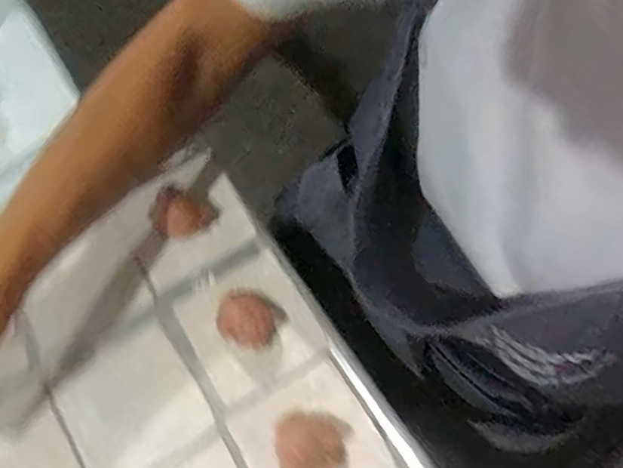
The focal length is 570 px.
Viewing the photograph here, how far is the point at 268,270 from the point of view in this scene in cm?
39.6

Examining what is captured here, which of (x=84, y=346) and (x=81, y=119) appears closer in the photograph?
(x=81, y=119)

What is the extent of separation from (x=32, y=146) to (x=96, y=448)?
24.0 centimetres

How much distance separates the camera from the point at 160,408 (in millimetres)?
359

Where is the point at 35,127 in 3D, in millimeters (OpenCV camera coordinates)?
(-222, -86, 460)

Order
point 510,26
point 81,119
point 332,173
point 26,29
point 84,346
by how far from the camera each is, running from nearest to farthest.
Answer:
point 510,26, point 81,119, point 84,346, point 332,173, point 26,29

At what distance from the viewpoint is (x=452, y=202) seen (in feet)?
1.018

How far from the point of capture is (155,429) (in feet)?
1.157

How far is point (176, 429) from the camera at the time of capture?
1.157 feet

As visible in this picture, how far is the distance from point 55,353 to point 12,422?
46 millimetres

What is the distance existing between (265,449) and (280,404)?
0.027 metres

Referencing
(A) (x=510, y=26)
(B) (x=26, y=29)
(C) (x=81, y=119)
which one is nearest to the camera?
(A) (x=510, y=26)

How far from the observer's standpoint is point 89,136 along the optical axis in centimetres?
32.4

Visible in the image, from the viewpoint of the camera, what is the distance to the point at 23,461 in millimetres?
344

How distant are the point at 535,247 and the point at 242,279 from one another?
7.95 inches

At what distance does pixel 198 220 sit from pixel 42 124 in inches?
6.99

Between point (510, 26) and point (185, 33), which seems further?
point (185, 33)

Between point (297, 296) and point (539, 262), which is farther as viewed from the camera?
point (297, 296)

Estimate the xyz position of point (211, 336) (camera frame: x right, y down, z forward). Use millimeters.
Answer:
(-66, 67, 379)

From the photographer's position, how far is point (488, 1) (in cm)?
23.8

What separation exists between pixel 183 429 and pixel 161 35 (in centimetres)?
23.7

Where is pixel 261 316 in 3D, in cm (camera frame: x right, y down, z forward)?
(-3.2, 5.2, 36.1)

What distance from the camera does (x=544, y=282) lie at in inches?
10.23
